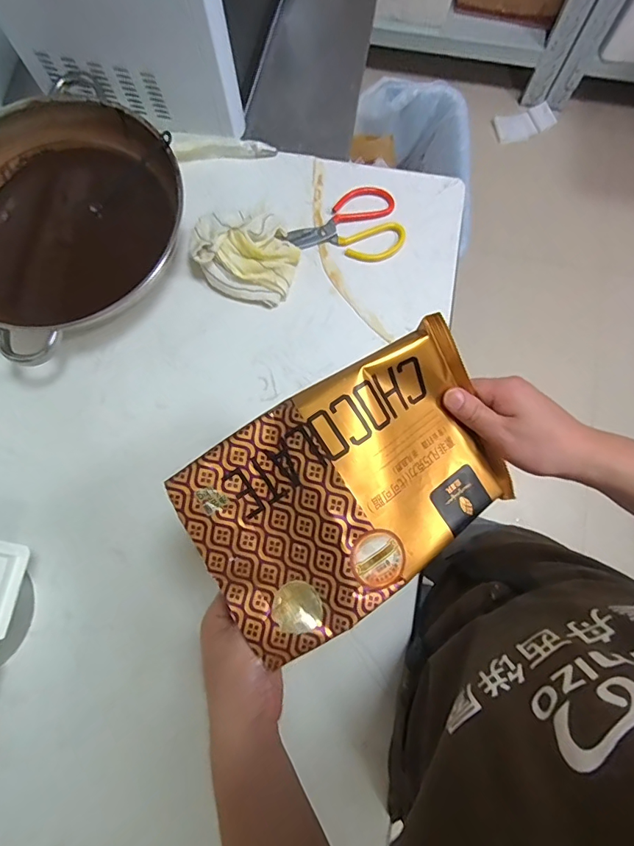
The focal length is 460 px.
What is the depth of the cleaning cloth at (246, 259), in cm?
67.5
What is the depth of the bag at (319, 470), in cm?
38.3
